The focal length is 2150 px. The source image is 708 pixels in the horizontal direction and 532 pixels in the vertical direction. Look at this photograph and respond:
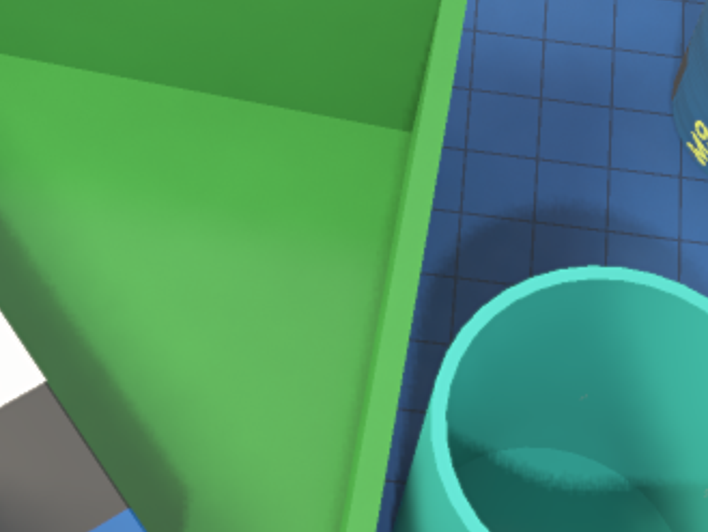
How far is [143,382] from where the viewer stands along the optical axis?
0.53 m

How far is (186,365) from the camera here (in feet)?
1.76

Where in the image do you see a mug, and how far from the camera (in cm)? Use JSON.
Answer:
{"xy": [607, 496], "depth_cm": 52.8}

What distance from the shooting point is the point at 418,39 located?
21.08 inches

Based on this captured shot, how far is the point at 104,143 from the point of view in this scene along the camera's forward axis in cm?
56.3

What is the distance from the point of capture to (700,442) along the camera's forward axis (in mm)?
489

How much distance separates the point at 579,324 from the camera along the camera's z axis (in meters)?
0.47
